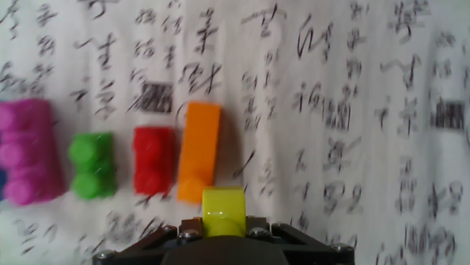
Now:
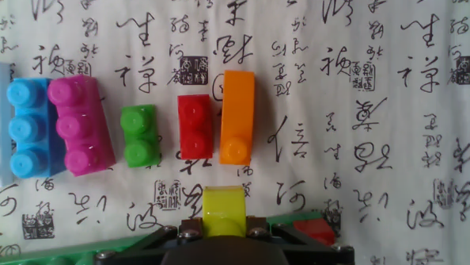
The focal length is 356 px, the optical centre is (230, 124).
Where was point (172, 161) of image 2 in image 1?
[128, 193]
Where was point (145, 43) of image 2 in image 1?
[105, 66]
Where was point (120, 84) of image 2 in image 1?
[75, 109]
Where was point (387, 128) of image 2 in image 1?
[359, 171]
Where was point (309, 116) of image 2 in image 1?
[278, 152]
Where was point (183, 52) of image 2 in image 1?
[146, 78]
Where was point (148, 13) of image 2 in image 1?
[110, 35]
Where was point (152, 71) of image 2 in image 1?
[111, 95]
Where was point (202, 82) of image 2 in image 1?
[165, 110]
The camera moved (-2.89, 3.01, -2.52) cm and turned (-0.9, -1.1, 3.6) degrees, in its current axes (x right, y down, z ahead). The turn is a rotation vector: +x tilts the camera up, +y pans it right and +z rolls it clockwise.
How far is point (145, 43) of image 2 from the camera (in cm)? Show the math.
Match in image 1: (105, 66)
Lens distortion: small
Without the rotation = (105, 66) rotated by (0.9, 1.1, -3.6) degrees = (109, 68)
Shift in x = 109 - 145 = -36 px
Pixels from centre = 109 - 230 = -121 px
Depth = (focal length · move right - pixels from centre · move ahead) / shift = (356 · (-2.89) - (-121) · (-2.52)) / (-36) = (-1028.84 - 304.92) / (-36) = -1333.76 / (-36) = 37.0 cm
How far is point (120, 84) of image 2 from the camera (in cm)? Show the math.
Match in image 1: (75, 109)
Lens distortion: small
Without the rotation = (75, 109) rotated by (0.9, 1.1, -3.6) degrees = (82, 113)
Shift in x = 82 - 120 = -38 px
Pixels from centre = 82 - 230 = -148 px
Depth = (focal length · move right - pixels from centre · move ahead) / shift = (356 · (-2.89) - (-148) · (-2.52)) / (-38) = (-1028.84 - 372.96) / (-38) = -1401.8 / (-38) = 36.9 cm
